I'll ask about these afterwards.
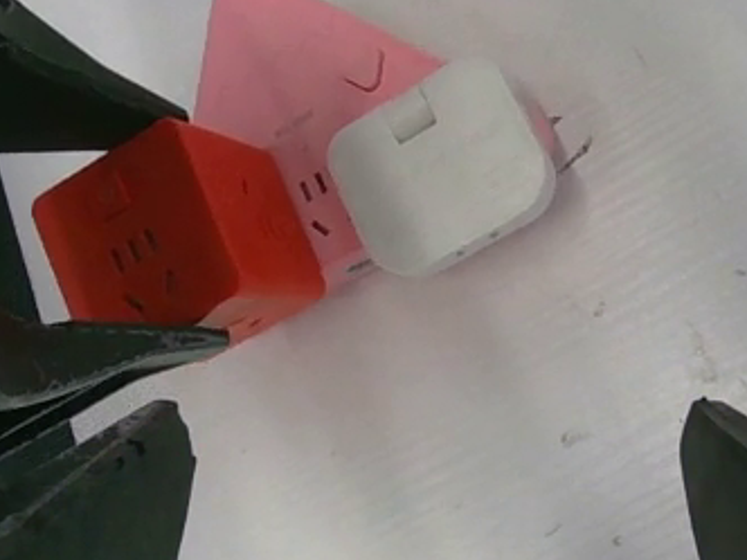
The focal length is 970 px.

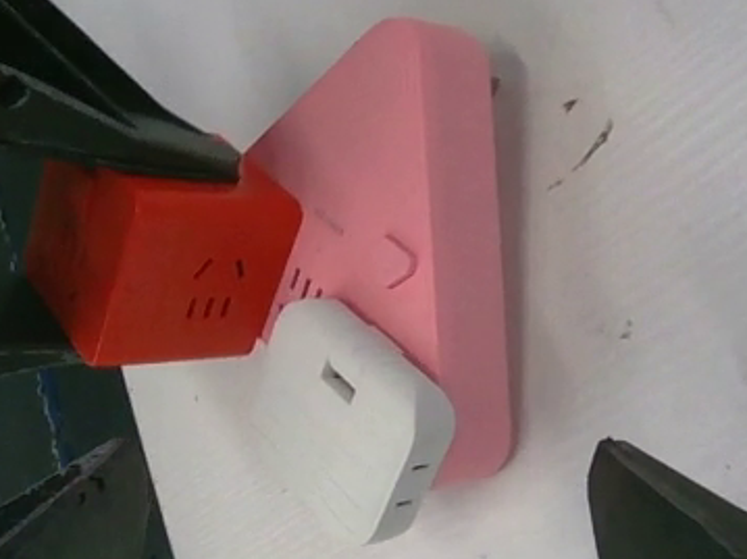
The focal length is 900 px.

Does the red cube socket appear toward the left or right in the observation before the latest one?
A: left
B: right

A

